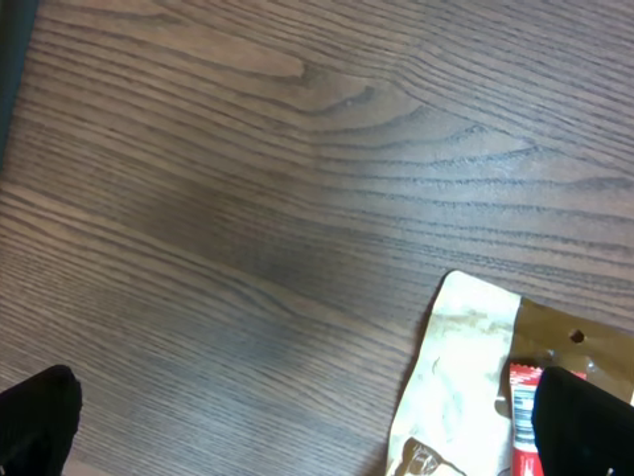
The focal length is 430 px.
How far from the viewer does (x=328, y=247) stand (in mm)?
247

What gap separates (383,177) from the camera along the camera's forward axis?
0.240 metres

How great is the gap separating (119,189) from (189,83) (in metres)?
0.074

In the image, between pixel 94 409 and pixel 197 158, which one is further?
pixel 94 409

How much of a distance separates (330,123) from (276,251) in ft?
0.257

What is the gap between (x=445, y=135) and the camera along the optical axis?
0.773ft

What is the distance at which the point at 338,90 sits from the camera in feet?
0.771

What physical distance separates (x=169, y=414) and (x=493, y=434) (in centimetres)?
19.6

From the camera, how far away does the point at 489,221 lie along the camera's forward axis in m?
0.240

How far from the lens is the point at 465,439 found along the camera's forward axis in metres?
0.251

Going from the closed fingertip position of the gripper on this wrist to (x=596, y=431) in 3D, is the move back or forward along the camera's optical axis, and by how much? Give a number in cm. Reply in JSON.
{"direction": "back", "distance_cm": 2.5}

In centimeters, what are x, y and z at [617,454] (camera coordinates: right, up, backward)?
(4.8, -3.4, -6.9)

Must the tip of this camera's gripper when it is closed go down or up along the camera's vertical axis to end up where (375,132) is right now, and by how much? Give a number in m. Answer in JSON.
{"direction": "up", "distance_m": 0.092}

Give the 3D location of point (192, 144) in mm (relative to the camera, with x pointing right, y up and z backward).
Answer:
(-72, 53, -243)

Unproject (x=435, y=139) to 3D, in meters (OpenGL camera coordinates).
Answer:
(0.064, 0.054, -0.236)

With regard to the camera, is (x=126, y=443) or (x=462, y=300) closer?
(x=462, y=300)

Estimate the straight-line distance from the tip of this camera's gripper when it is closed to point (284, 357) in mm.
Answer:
167

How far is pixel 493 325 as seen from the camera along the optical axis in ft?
0.802

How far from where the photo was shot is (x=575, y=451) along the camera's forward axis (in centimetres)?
7.9

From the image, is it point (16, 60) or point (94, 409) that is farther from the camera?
point (94, 409)

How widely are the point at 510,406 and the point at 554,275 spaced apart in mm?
78

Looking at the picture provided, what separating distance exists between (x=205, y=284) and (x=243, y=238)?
37 millimetres

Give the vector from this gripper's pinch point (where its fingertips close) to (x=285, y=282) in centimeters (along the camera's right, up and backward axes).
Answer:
(-1.4, 0.8, -15.6)

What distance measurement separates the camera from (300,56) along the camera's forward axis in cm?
23.4

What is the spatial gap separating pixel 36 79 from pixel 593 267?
0.335 metres
